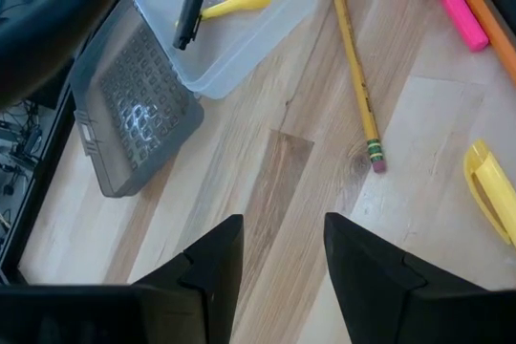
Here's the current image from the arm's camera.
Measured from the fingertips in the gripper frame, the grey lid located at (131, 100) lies 15.7 cm left, 1.5 cm up and 26.8 cm forward.
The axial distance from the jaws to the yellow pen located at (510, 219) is 3.6 cm.
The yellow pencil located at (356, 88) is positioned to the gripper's right.
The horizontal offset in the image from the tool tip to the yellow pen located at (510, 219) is 11.3 cm right.
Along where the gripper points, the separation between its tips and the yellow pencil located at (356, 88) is 12.1 cm.
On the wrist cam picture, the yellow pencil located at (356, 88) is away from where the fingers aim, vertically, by 3.9 cm up.
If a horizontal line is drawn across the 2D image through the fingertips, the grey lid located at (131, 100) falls above it.
